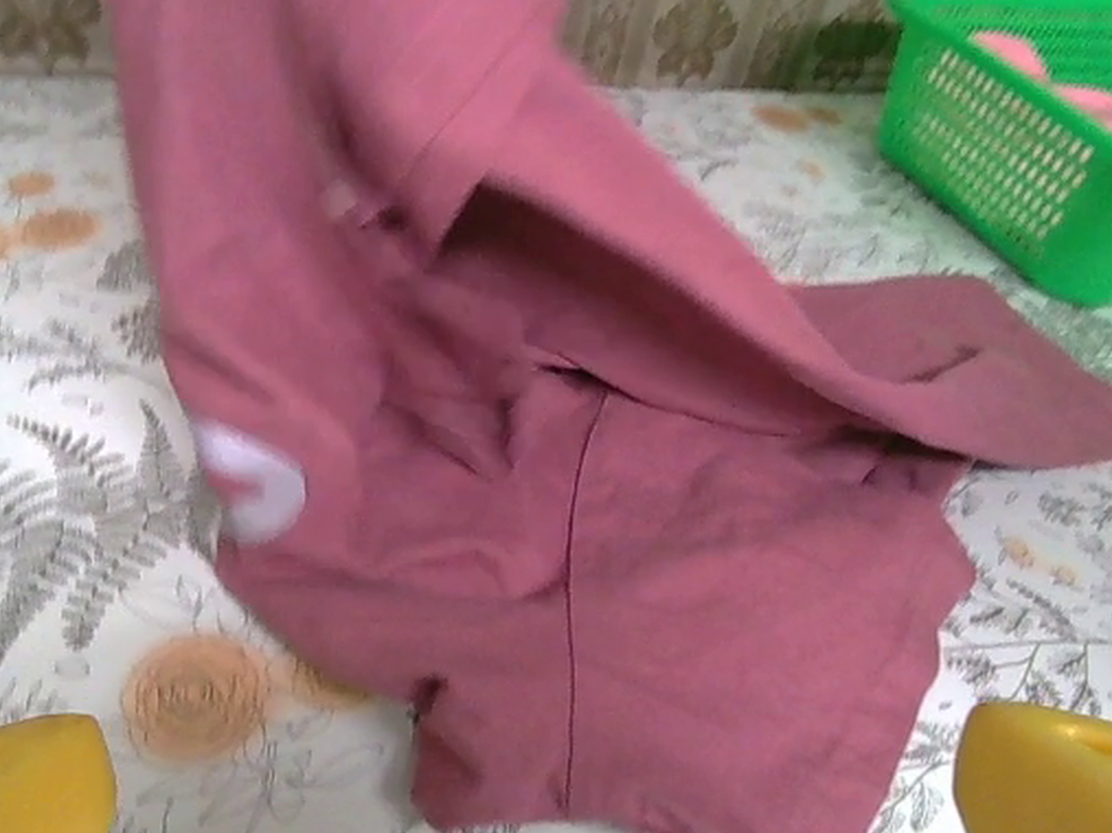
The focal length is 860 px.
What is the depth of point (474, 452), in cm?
30.7
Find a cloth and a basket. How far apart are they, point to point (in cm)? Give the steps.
Cloth: at (558, 472), depth ≈ 31.2 cm
Basket: at (1097, 220), depth ≈ 43.5 cm
Offset in the image plane ≈ 31.0 cm
Depth offset = 43.5 - 31.2 = 12.3 cm
Distance = √(offset in the image plane² + depth offset²) = √(31.0² + 12.3²) = 33.4 cm
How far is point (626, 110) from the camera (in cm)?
55.6
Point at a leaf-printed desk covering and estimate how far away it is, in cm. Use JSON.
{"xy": [12, 516], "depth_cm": 27.3}
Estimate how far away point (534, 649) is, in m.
0.258
